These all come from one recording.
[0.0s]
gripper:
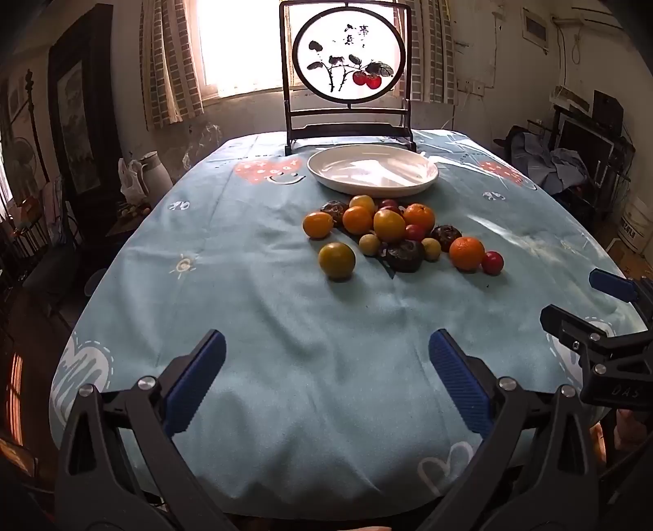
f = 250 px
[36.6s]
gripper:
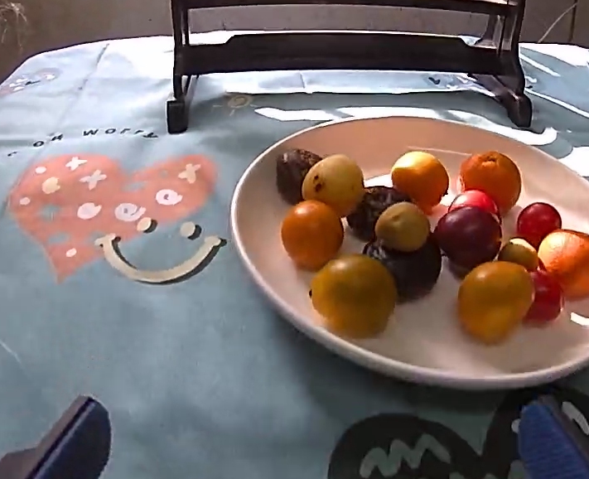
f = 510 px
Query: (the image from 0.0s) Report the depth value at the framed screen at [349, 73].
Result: Around 53.7 centimeters.
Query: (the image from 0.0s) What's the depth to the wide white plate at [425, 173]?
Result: Around 46.0 centimeters.
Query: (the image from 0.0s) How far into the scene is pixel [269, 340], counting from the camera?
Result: About 21.4 centimeters from the camera.
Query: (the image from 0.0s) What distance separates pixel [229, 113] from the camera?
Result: That's 108.3 centimeters.
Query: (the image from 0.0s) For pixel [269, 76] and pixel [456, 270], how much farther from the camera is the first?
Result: Around 71.6 centimeters deeper.
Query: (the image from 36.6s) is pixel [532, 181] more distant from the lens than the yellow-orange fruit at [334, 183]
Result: yes
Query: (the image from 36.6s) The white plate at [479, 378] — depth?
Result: 19.8 centimeters, roughly.
